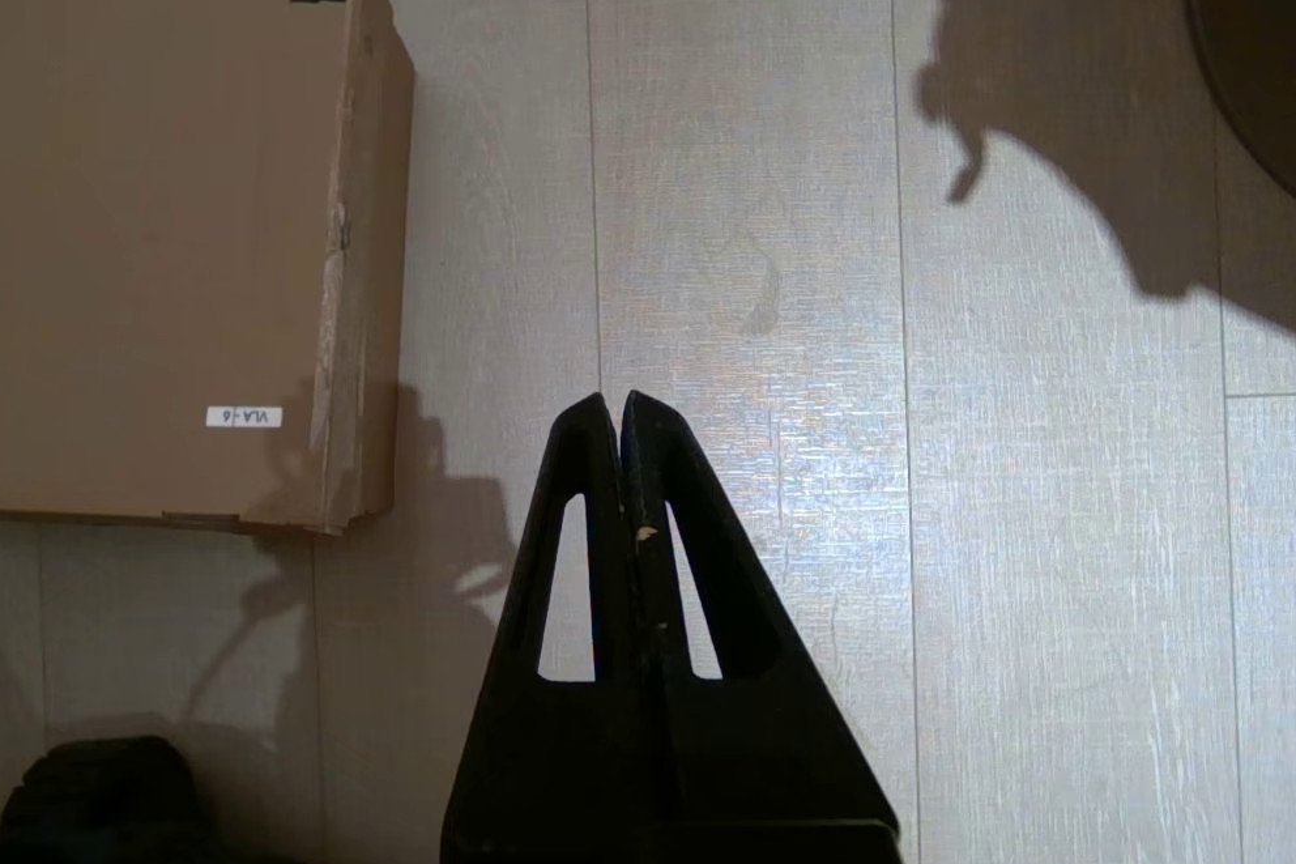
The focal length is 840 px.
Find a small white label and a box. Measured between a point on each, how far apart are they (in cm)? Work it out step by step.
Small white label: at (226, 416), depth ≈ 43.1 cm
Box: at (69, 331), depth ≈ 44.1 cm
Offset across the image ≈ 9.9 cm
Depth offset = 44.1 - 43.1 = 1.0 cm
Distance = √(offset across the image² + depth offset²) = √(9.9² + 1.0²) = 10.0 cm
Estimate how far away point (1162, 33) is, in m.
0.510
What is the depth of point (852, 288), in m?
0.539
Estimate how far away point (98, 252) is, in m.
0.442
